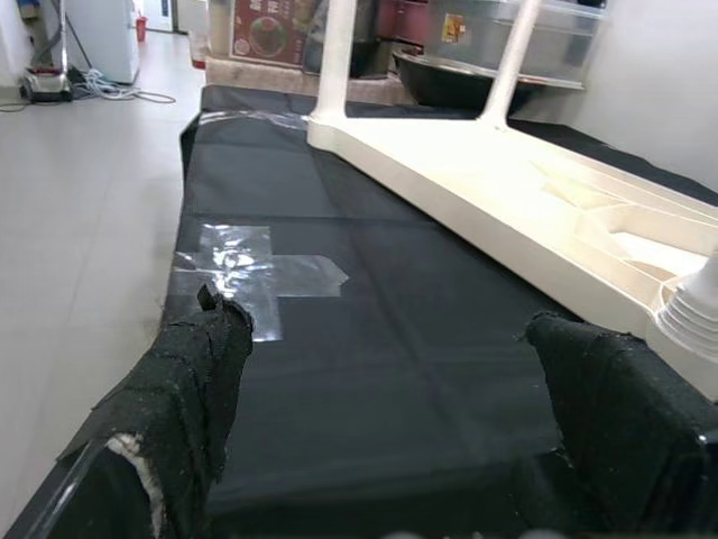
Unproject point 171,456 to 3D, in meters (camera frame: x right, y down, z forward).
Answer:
(-0.028, 0.026, 0.065)

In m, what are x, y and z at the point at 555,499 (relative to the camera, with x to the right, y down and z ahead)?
(0.035, 0.041, 0.082)

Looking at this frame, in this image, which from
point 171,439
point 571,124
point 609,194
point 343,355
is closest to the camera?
point 171,439

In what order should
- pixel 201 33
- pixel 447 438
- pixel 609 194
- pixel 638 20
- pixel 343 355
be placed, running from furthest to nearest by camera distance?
pixel 201 33 > pixel 638 20 > pixel 609 194 > pixel 343 355 > pixel 447 438

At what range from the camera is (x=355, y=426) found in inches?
9.18

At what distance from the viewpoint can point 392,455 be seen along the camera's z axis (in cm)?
22.2

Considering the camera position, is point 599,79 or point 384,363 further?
point 599,79

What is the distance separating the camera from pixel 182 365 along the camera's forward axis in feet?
0.235

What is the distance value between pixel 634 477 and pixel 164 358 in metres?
0.076

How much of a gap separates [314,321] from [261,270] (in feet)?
0.233

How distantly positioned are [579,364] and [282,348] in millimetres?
211

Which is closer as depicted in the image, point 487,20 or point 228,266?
point 228,266

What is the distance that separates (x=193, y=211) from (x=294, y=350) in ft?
0.671

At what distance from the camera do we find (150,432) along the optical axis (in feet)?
0.198

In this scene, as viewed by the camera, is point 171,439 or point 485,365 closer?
point 171,439

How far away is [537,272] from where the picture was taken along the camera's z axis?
0.388 metres

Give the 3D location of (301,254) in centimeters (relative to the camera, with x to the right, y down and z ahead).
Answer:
(-5.2, -1.5, 37.7)

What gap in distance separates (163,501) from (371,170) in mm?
524

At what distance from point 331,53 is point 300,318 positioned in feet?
1.466

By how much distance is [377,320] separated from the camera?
316 mm

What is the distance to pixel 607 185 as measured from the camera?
582 mm

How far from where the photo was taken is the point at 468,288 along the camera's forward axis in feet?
1.236

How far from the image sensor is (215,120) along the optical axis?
657 mm
